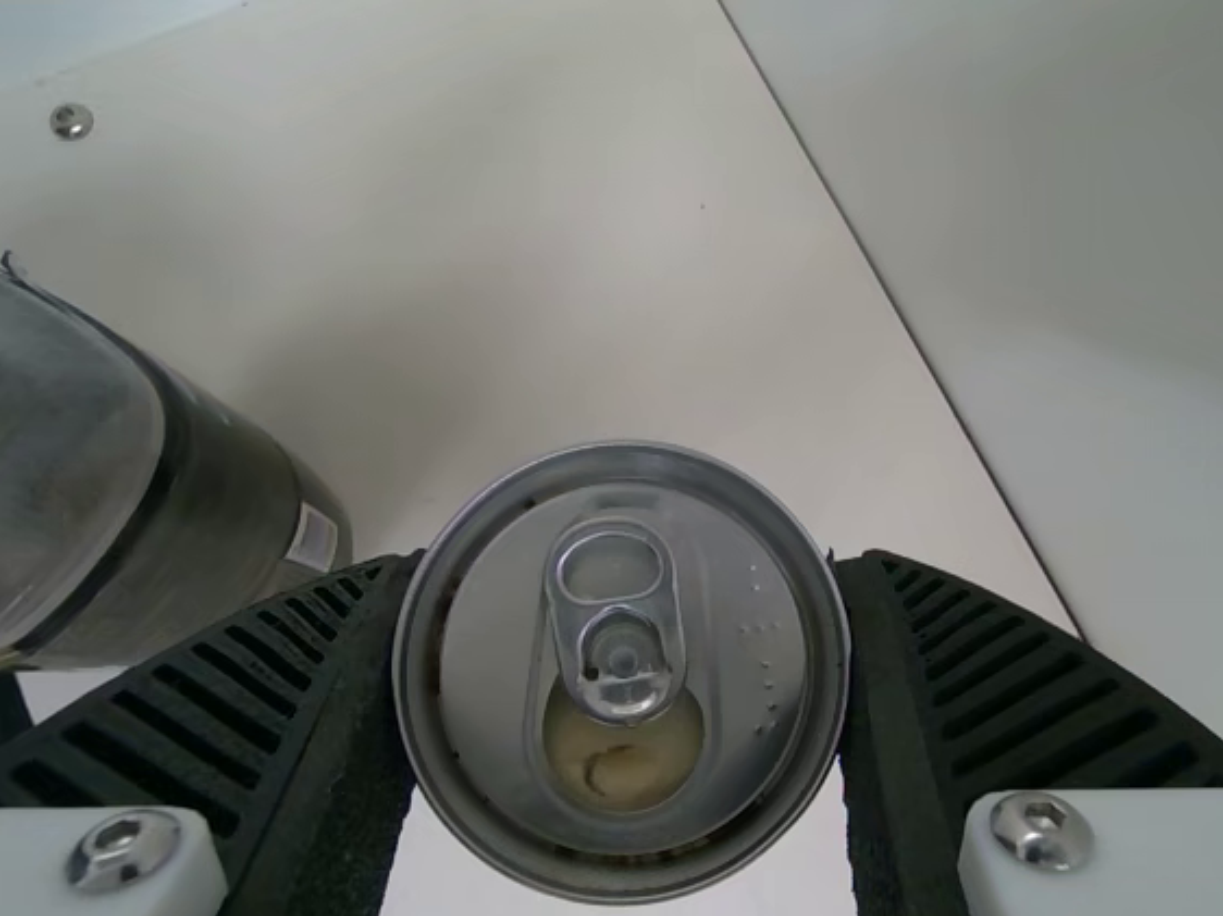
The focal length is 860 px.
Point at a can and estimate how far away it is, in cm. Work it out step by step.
Position in the image: (623, 632)
Opposite edges: (621, 442), (621, 901)
Size in pixels = 901 - 442 = 459 px
Actual size: about 5.2 cm
Depth = focal length * actual size / size in pixels = 860 * 5.2 / 459 = 9.7 cm
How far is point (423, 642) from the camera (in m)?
0.098
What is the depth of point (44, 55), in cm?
28.2
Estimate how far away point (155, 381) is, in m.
0.154
